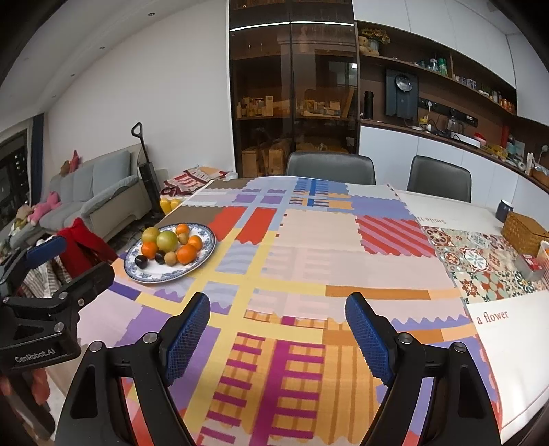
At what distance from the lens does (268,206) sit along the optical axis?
1.998 feet

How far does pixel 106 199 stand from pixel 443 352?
211.2 centimetres

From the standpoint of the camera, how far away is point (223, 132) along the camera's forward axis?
1619 mm

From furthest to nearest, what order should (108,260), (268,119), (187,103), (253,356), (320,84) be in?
(187,103) > (268,119) > (320,84) > (108,260) > (253,356)

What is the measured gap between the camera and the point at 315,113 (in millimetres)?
1230

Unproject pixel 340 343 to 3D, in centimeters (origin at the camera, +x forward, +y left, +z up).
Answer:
(24.7, -8.2, -14.1)

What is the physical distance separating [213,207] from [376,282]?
1.609 feet

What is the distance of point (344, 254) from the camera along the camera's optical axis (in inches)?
16.04

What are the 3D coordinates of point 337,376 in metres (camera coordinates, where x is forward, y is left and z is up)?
(0.208, -0.072, -0.168)

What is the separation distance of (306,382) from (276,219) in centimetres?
40.0

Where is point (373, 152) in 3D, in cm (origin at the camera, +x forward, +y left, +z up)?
(111.4, -57.9, 50.9)

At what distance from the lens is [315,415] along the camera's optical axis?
167 millimetres

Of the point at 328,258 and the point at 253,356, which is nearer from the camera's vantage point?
the point at 253,356

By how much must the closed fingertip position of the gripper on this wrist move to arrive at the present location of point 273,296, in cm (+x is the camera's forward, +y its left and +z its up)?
(19.6, 0.7, -5.7)

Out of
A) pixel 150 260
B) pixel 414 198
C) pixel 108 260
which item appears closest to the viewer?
pixel 150 260

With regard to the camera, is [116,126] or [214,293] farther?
[116,126]

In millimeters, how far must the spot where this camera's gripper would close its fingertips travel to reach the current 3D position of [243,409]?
167

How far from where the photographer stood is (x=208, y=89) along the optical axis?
1416mm

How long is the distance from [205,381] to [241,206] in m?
0.490

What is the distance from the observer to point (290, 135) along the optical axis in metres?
1.294

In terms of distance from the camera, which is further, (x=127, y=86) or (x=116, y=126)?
(x=116, y=126)

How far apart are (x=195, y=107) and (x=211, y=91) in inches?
8.64

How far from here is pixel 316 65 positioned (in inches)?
40.70

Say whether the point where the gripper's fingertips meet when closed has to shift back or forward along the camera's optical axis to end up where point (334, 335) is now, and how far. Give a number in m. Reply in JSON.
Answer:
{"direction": "forward", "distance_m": 0.131}

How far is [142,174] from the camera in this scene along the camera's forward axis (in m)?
1.685

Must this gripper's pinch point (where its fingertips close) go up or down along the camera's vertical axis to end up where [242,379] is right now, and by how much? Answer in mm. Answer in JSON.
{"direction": "down", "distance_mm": 134}

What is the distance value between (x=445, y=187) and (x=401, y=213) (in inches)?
19.98
